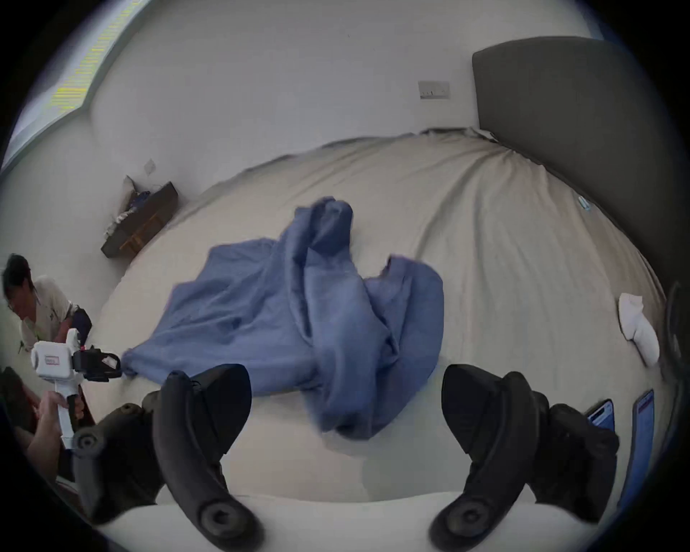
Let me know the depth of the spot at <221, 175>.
1.18 m
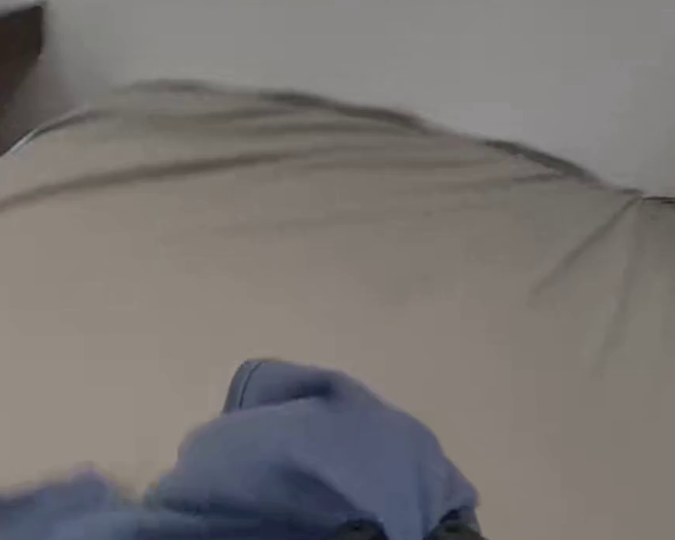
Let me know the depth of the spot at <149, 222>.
0.60 m
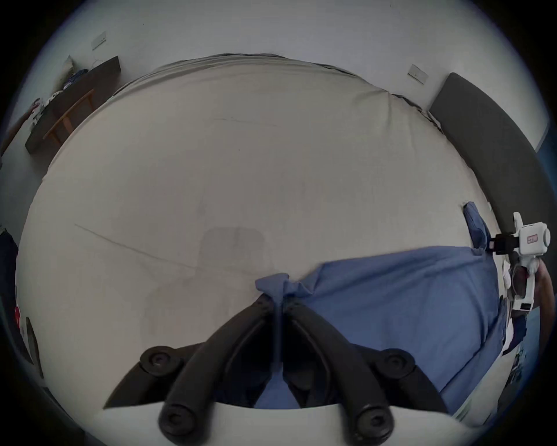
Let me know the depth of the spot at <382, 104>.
0.43 m
